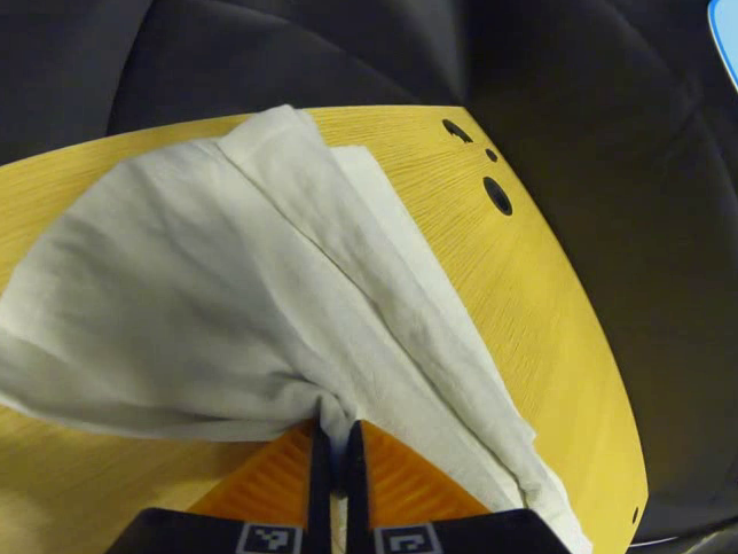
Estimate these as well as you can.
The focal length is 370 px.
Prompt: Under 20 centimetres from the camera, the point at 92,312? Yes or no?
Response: Yes

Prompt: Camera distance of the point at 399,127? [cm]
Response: 30.1

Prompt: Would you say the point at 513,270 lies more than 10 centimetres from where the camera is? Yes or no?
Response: Yes

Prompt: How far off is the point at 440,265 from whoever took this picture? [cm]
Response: 24.1

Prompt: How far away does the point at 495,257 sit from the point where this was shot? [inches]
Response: 12.3

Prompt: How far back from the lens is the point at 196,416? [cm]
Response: 10.9

